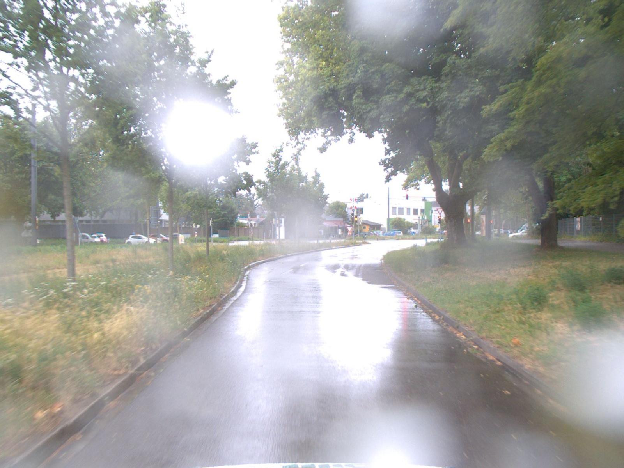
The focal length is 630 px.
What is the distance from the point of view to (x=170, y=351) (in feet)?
25.8

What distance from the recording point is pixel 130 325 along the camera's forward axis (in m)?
6.95

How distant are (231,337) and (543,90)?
6244 millimetres

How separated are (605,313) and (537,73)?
4.86 m

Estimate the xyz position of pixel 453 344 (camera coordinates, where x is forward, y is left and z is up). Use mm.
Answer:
(8954, -2004, -1488)

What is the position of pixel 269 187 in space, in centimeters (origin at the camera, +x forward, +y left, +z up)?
(4355, 296, 306)

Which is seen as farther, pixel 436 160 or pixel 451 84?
pixel 436 160

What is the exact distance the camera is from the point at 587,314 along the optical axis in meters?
8.35

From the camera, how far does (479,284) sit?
14605mm

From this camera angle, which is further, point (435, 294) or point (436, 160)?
point (436, 160)

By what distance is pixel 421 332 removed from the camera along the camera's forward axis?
9969 millimetres

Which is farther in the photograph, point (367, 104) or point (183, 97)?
point (367, 104)

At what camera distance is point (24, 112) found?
932 centimetres

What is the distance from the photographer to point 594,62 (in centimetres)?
873

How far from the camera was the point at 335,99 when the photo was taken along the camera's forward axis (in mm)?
21477

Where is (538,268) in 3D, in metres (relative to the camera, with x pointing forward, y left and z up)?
(16.13, -5.75, -0.82)

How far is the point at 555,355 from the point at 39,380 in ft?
17.8

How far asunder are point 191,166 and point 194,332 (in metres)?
9.17

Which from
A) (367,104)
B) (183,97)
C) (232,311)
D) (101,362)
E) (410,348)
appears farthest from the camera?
(367,104)

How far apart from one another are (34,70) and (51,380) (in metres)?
5.75

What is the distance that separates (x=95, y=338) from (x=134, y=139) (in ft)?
36.5

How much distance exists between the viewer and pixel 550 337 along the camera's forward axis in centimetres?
819

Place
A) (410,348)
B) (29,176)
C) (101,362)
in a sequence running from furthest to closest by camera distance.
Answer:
(29,176) → (410,348) → (101,362)
